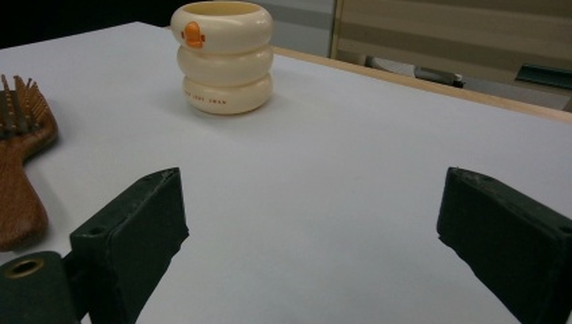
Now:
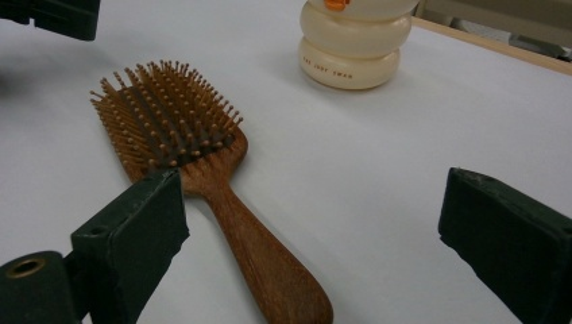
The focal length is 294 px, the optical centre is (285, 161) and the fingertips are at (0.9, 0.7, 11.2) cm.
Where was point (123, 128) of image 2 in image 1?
out of view
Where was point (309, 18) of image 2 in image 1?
[184, 58]
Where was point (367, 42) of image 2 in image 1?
[233, 71]
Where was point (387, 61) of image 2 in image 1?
[260, 87]
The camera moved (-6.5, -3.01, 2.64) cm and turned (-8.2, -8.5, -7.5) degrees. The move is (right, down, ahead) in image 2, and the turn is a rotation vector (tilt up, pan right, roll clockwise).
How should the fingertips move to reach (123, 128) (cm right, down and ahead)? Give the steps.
In image 1: out of view, so can't triangulate
Estimated depth ≈ 20.3 cm
Right of the camera = (x - centre x) × depth / focal length = (123 - 285) × 20.3 / 294 = -11.2 cm
Down from the camera = (y - centre y) × depth / focal length = (128 - 161) × 20.3 / 294 = -2.3 cm
From the fingertips = (right, down, depth) - fingertips = (-11.2, -2.3, 20.3) - (0.9, 0.7, 11.2) = (-12.1, -3.0, 9.1) cm
Would closing now pinch that exact spot? no
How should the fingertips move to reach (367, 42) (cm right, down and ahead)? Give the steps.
In image 1: (233, 71)
Lens distortion: small
Corrected for the turn = (233, 71) rotated by (8.2, 8.5, 7.5) degrees = (291, 21)
Disparity in x = 291 - 367 = -76 px
Pixels from centre = 291 - 285 = 6 px
Depth = (focal length × move right - pixels from centre × move ahead) / disparity = (294 × (-6.5) - 6 × 2.64) / (-76) = (-1911 - 15.84) / (-76) = -1926.84 / (-76) = 25.4 cm
Right of the camera = (x - centre x) × depth / focal length = (367 - 285) × 25.4 / 294 = 7.1 cm
Down from the camera = (y - centre y) × depth / focal length = (42 - 161) × 25.4 / 294 = -10.3 cm
From the fingertips = (right, down, depth) - fingertips = (7.1, -10.3, 25.4) - (0.9, 0.7, 11.2) = (6.2, -11.0, 14.2) cm
Would closing now pinch that exact spot? no
